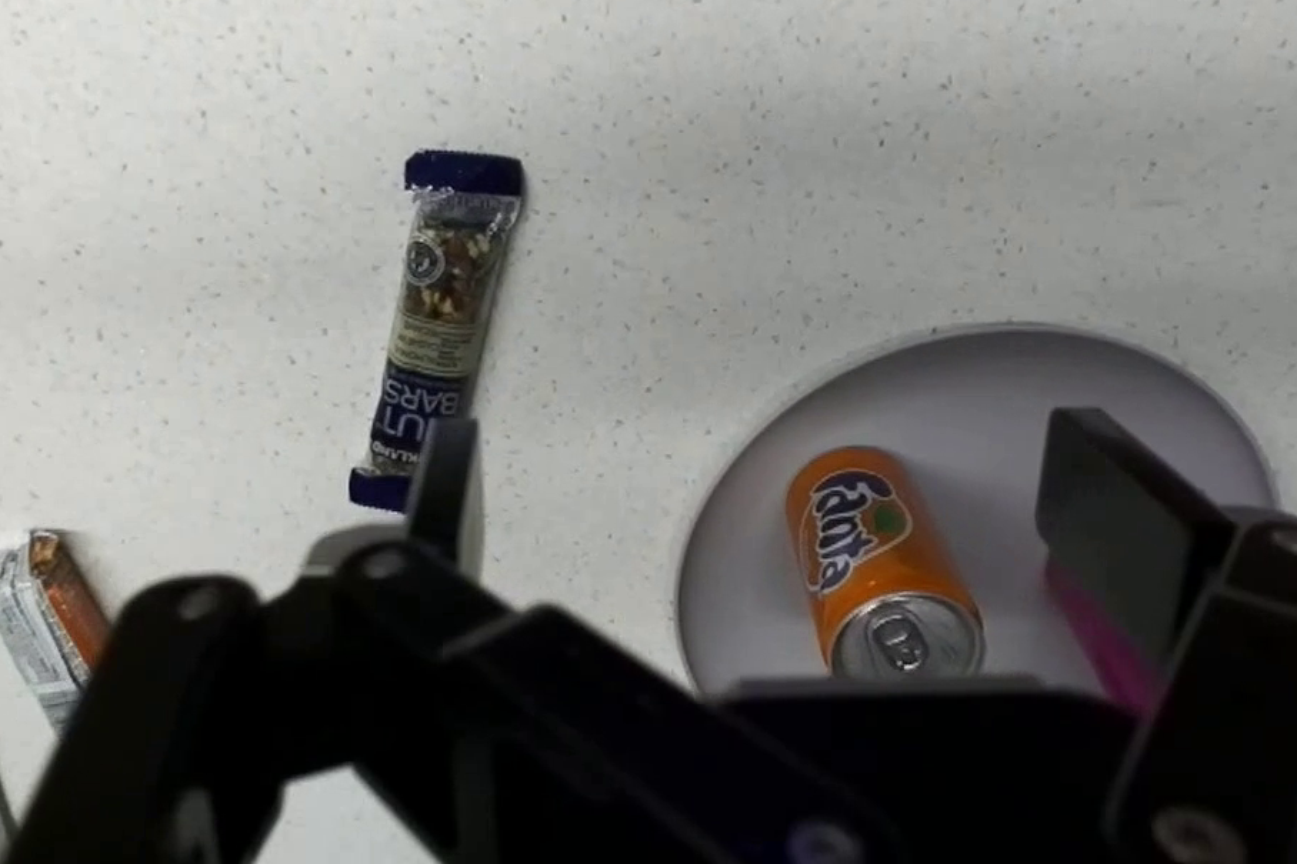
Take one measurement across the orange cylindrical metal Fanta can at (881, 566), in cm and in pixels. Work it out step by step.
True size ≈ 5.4 cm
Edge pixels: (804, 589), (946, 548)
Apparent size = sqrt((946 - 804)^2 + (589 - 548)^2) = 148 px
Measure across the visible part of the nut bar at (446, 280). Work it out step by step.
True size ≈ 13.7 cm
Edge pixels: (412, 472), (469, 153)
Apparent size = sqrt((469 - 412)^2 + (472 - 153)^2) = 324 px
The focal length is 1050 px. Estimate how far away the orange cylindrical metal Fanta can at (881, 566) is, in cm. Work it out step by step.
Distance from the camera = focal length * true size / apparent size = 1050 * 5.4 / 148 = 38.3 cm
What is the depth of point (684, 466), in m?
0.455
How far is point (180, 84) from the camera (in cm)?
39.5
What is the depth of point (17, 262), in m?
0.426
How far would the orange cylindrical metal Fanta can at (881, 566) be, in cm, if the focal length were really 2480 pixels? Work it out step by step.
Distance from the camera = focal length * true size / apparent size = 2480 * 5.4 / 148 = 90.5 cm
